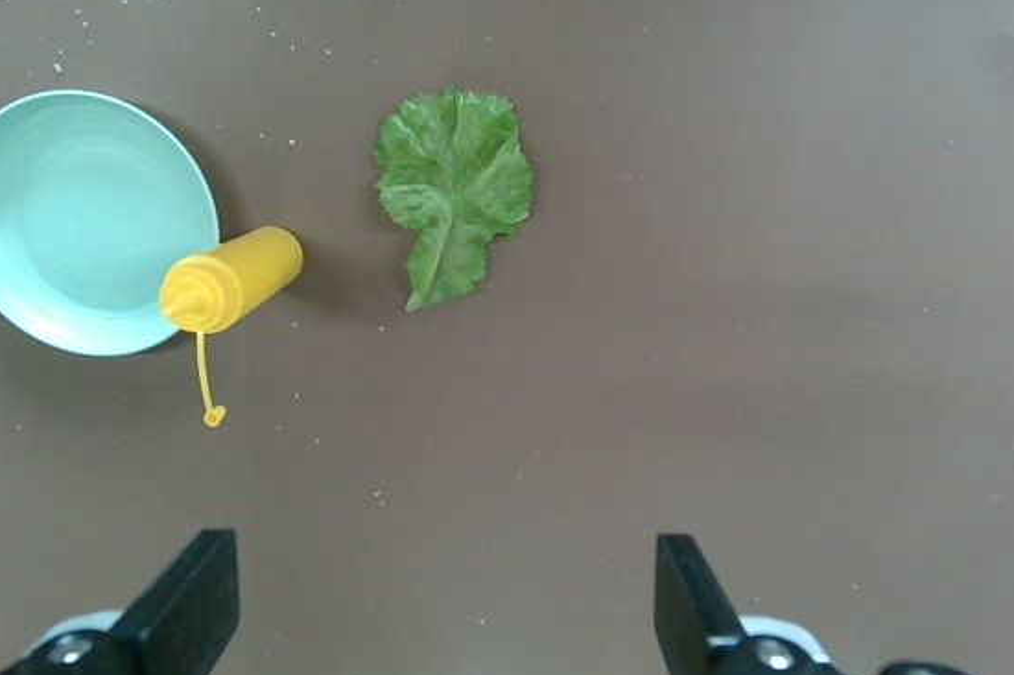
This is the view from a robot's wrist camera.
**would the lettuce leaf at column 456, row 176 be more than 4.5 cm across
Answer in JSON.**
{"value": true}

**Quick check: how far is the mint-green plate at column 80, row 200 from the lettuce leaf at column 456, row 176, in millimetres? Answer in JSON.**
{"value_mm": 288}

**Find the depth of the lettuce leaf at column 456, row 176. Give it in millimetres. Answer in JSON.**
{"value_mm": 527}

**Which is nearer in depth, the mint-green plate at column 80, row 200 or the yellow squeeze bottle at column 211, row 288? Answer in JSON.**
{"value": "yellow squeeze bottle"}

